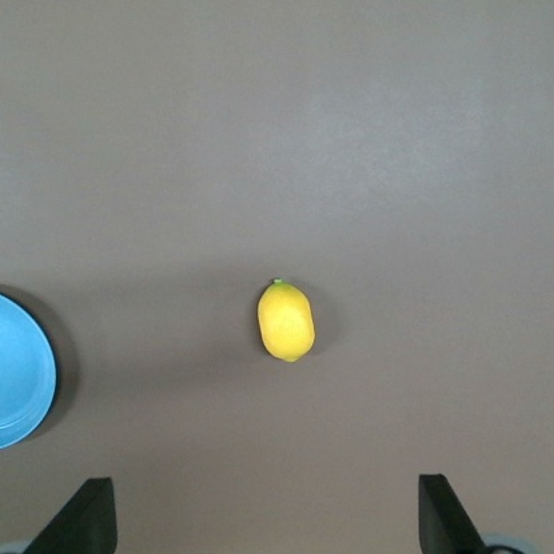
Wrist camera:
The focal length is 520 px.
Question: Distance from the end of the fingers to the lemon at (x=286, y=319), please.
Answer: Close to 377 mm.

